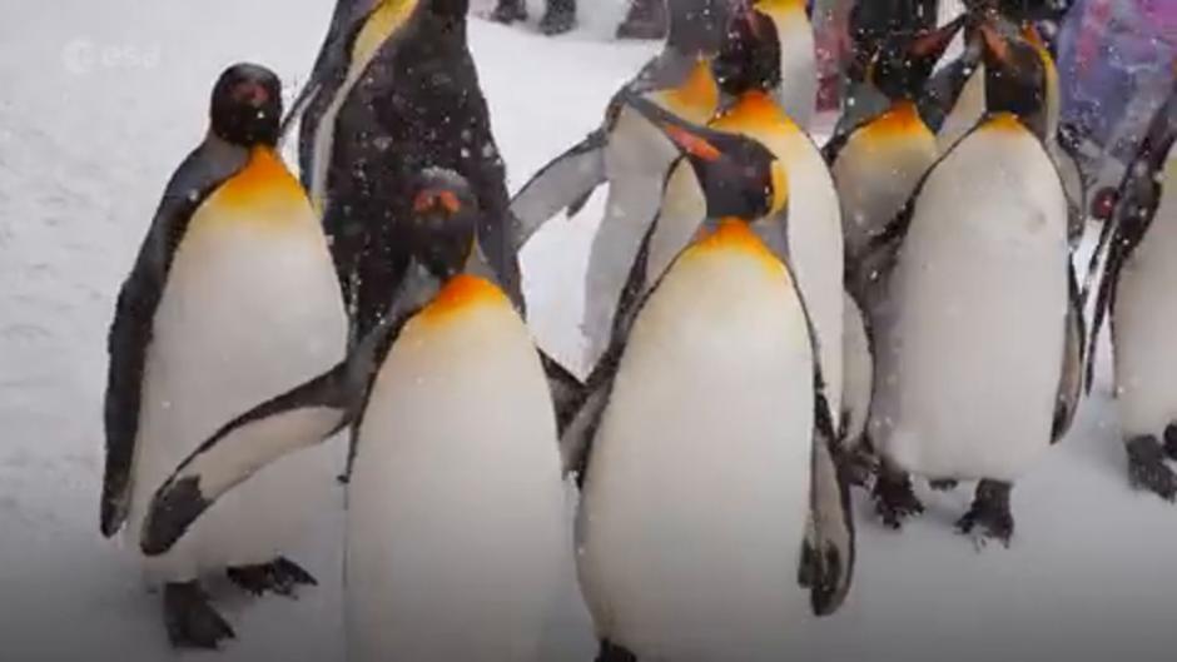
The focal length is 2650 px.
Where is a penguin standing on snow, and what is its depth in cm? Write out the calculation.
Pixel: (222, 354)
Opposite edges: (197, 645), (247, 64)
Apparent size = √((247 − 197)² + (645 − 64)²) = 583 px
Physical size ≈ 85.0 cm
Distance = focal length × physical size ÷ apparent size = 2650 × 85.0 ÷ 583 = 386.4 cm
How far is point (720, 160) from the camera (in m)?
3.730
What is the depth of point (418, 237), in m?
3.544
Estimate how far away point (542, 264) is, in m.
4.988
